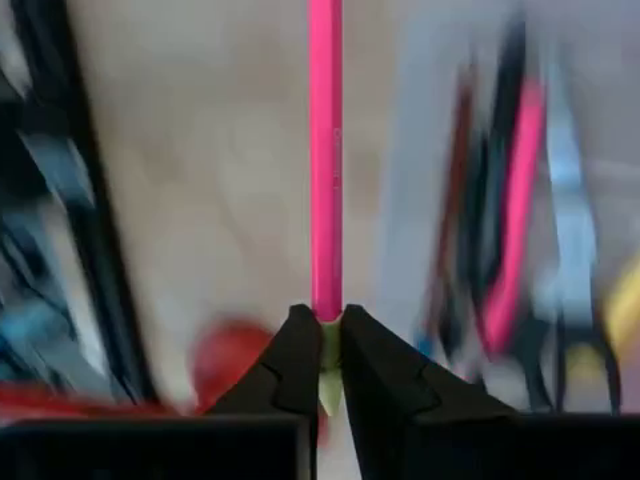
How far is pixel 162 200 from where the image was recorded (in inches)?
15.10

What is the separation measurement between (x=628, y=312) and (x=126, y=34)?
1.242 feet

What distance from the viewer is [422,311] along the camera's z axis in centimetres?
26.3

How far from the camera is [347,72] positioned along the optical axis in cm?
24.0

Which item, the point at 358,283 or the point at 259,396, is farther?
the point at 358,283

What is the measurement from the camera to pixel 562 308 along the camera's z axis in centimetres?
21.7

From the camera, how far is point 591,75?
18.3 centimetres

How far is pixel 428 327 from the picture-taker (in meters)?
0.264

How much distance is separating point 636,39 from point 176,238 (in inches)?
13.37

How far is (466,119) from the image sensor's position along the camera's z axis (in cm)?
21.4

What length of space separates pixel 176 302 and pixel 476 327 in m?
0.293

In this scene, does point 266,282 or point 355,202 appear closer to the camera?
point 355,202

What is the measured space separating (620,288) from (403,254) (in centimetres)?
10.3

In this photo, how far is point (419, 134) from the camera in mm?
230

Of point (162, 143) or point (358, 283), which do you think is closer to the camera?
point (358, 283)

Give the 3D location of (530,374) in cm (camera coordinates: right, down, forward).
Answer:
(11.1, 7.1, 23.8)

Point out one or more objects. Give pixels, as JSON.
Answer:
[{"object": "slim pink pen", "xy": [323, 159]}]

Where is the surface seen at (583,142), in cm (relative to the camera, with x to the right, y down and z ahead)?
(11.0, -4.1, 19.1)
